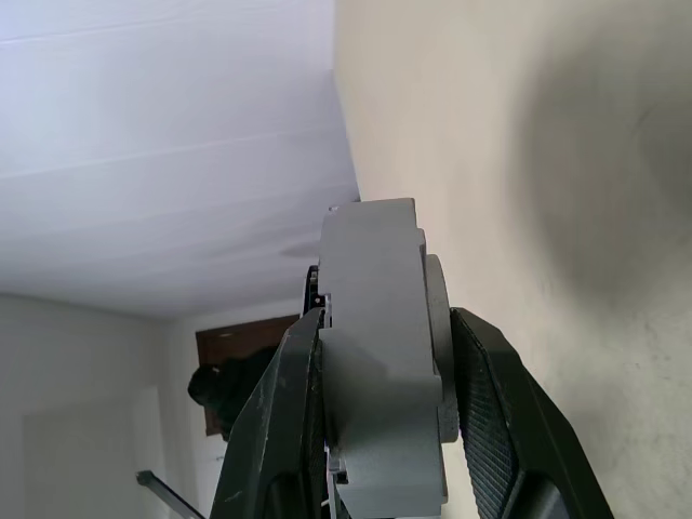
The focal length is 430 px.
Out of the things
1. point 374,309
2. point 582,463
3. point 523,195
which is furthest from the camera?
point 523,195

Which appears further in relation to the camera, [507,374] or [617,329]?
[617,329]

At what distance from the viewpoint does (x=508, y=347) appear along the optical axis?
78 mm

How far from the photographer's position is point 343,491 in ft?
0.271

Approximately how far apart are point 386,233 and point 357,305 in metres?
0.020

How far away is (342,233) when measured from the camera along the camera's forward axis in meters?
0.099

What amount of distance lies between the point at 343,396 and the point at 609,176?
0.361 ft

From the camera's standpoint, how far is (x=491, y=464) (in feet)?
0.230

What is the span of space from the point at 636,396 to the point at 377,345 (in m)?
0.105

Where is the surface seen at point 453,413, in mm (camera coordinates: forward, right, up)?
(85, 23, -31)

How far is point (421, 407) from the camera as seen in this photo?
8.0 cm

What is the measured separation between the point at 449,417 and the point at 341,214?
5.1 cm

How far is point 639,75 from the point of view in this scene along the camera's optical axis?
11.3cm

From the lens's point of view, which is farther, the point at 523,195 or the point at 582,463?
the point at 523,195

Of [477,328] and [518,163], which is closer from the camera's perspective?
[477,328]

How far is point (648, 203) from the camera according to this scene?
118 millimetres

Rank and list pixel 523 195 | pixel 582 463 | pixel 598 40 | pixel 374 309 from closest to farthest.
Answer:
pixel 582 463 < pixel 374 309 < pixel 598 40 < pixel 523 195

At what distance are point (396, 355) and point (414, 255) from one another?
0.074 feet

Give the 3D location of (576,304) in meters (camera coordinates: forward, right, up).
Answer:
(0.163, 0.090, -0.017)

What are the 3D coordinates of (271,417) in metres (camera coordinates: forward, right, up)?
(0.066, -0.011, -0.024)

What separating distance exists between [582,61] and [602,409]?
121 mm

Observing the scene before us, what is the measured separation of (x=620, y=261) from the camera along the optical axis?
135 millimetres

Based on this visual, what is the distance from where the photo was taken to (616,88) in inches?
4.78
